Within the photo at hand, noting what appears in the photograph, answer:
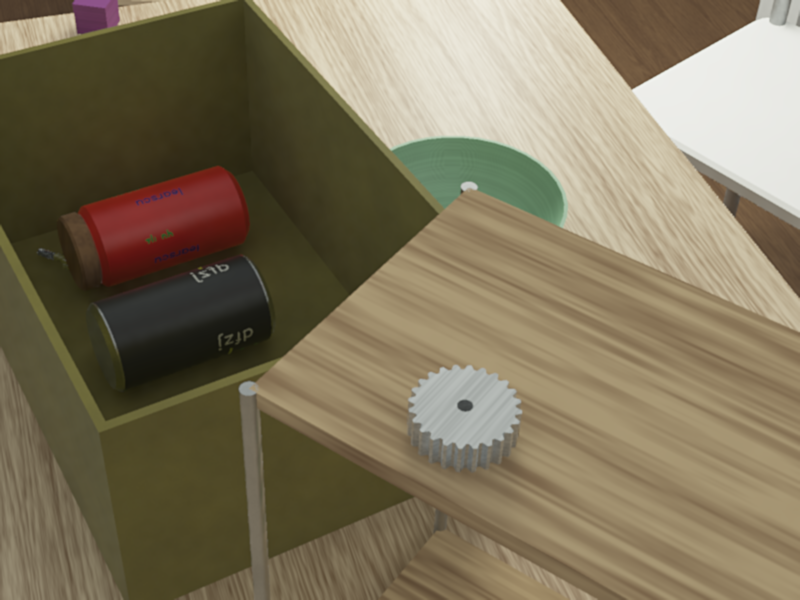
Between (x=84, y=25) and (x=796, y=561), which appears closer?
(x=796, y=561)

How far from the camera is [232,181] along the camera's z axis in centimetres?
103.1

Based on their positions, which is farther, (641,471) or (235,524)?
(235,524)

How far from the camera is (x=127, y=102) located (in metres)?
1.040

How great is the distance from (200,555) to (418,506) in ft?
0.508

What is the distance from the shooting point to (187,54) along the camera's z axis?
40.97 inches

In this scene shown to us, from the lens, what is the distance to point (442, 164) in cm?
111.8

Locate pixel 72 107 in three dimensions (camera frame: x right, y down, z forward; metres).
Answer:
(-0.251, -0.147, 1.018)

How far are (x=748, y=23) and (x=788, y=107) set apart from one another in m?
1.147

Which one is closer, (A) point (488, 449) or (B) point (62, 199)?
(A) point (488, 449)

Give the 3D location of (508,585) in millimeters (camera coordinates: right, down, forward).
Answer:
(68, 179, 832)

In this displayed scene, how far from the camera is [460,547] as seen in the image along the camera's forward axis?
33.56 inches

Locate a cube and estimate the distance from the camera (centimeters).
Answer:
(95, 15), 128.8 centimeters

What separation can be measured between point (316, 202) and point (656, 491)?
1.805ft

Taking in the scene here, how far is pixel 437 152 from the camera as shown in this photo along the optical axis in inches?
43.89

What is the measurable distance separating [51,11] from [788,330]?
105.98 inches

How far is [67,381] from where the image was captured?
744 millimetres

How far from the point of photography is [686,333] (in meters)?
0.602
